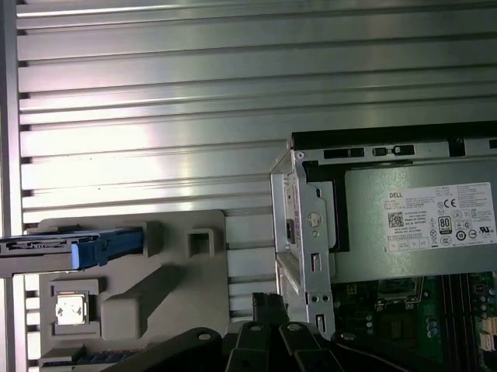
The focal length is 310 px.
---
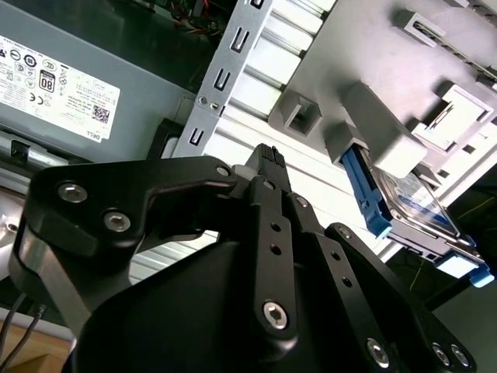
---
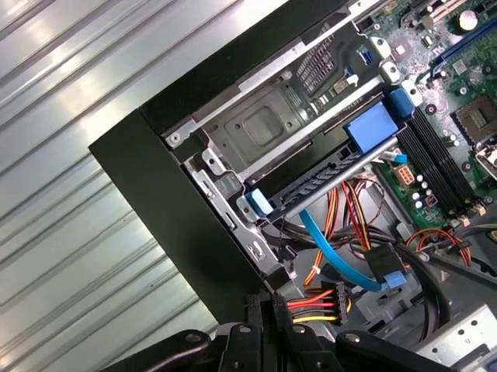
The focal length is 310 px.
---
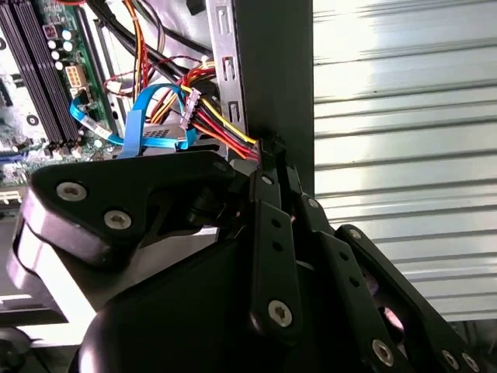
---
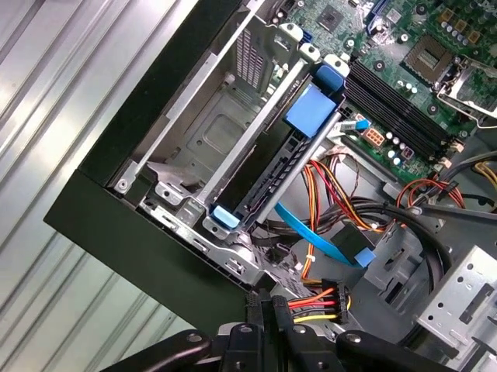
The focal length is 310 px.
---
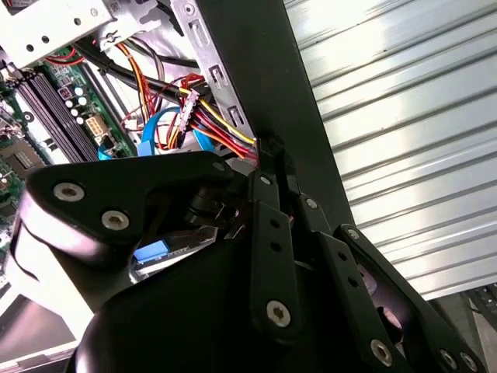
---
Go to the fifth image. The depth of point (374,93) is 0.323 meters.
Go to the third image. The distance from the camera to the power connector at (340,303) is 0.176 meters.
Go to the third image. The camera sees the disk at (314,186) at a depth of 0.200 meters.
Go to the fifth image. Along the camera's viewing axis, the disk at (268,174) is 0.193 meters out.
